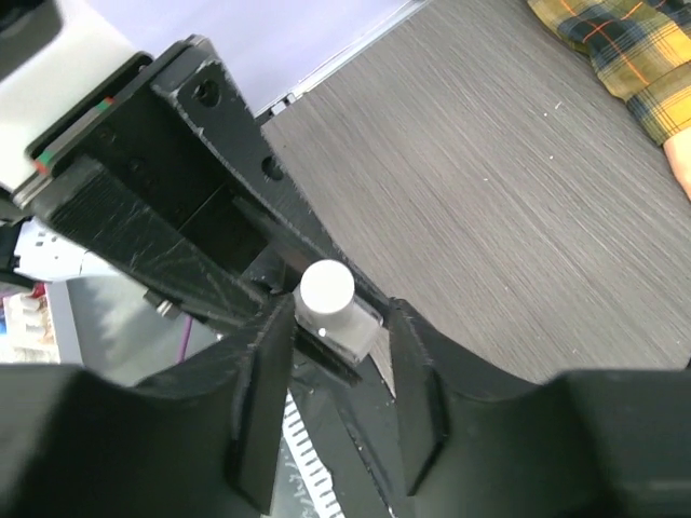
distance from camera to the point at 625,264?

Looks like 16.0in.

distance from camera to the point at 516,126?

Looks like 19.0in.

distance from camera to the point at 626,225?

Looks like 16.4in.

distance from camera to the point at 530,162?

Looks like 18.4in.

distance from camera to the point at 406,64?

Looks like 22.0in.

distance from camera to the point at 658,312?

Looks like 15.2in.

